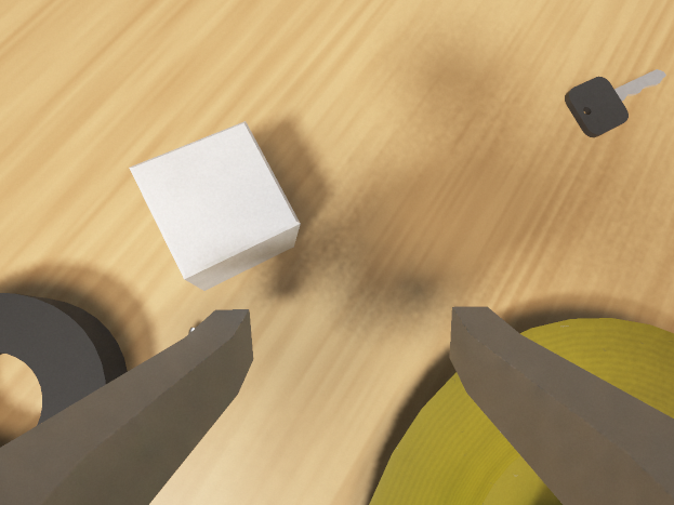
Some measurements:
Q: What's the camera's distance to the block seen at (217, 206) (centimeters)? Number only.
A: 11.5
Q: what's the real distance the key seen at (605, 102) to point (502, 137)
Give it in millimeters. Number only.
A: 57
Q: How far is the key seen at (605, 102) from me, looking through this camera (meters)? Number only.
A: 0.188
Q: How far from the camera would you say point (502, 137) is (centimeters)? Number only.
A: 17.8
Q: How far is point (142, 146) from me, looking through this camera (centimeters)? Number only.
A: 15.2
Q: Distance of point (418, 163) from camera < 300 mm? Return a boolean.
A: true
